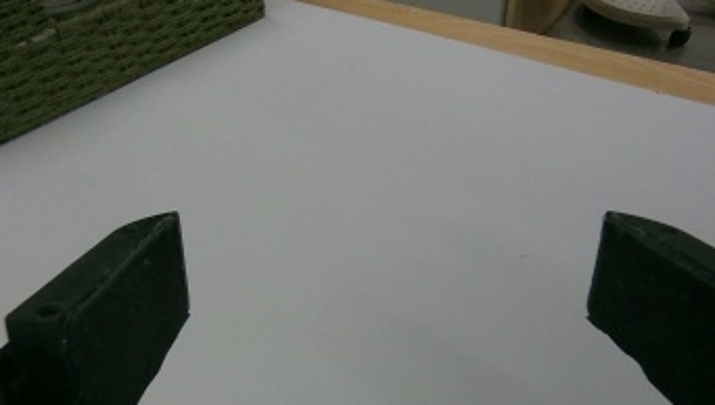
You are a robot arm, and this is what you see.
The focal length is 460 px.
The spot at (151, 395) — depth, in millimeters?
220mm
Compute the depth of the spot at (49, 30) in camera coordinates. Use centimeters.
38.5cm
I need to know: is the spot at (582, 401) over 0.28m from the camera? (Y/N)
N
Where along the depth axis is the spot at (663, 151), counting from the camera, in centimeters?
32.1cm
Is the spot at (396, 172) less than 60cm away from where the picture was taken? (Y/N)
Y
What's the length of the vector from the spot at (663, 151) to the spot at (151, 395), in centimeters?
35.6cm
